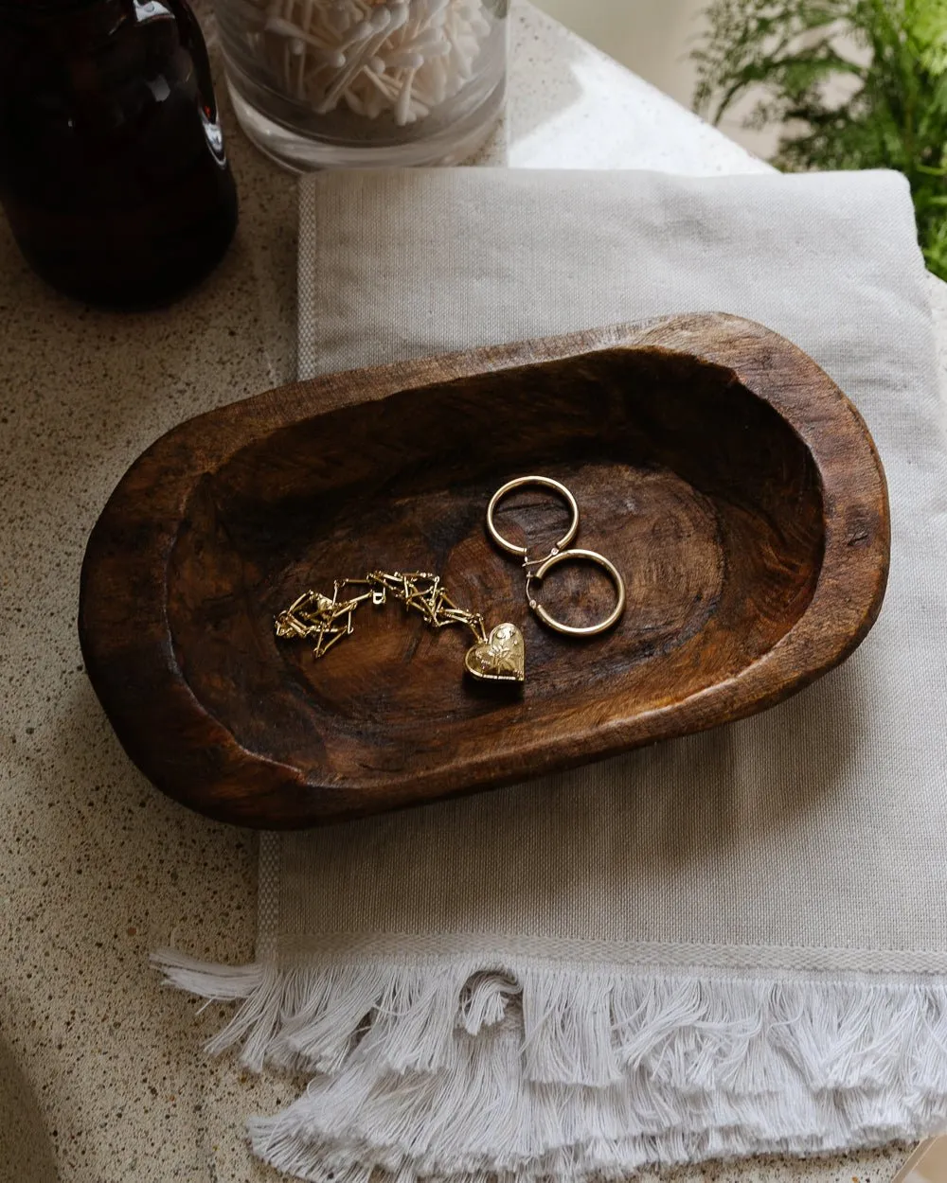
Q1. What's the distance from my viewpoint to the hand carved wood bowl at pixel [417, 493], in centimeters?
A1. 59.2

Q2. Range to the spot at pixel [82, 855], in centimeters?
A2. 55.2

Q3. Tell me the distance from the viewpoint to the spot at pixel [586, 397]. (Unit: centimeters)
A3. 58.5

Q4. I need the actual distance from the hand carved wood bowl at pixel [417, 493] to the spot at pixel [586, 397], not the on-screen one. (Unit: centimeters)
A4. 6.1

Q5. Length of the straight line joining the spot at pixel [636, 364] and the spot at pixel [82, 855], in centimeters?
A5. 22.3

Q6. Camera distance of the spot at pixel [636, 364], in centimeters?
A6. 57.6

